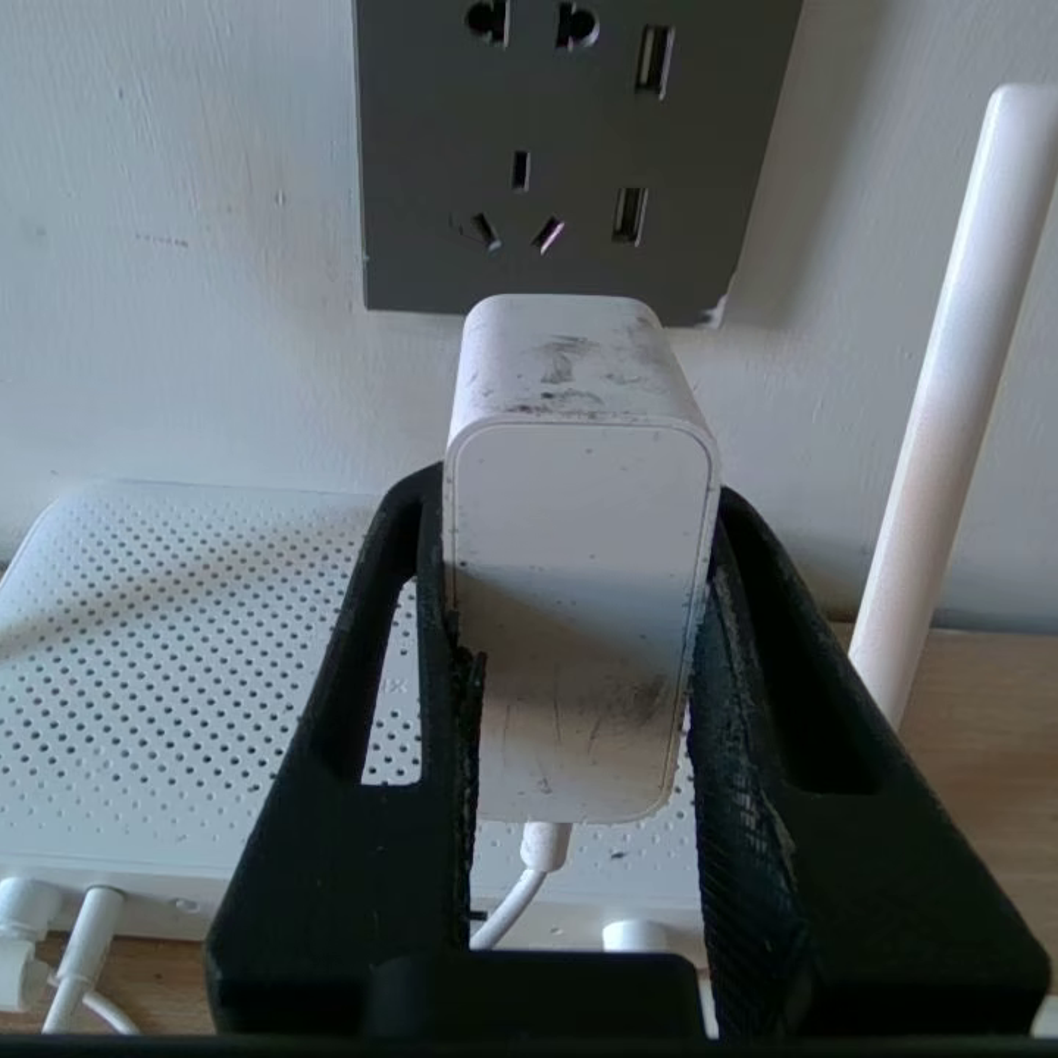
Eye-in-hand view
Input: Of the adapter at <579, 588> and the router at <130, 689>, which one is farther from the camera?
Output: The router is the more distant one.
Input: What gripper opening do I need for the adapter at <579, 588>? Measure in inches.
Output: Just about 1.1 inches.
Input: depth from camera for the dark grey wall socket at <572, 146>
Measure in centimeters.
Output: Its depth is about 20.7 centimeters.
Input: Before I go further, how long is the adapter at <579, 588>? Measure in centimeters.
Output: Roughly 7.0 centimeters.
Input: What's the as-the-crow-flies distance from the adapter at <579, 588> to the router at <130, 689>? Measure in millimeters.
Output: roughly 173 millimeters
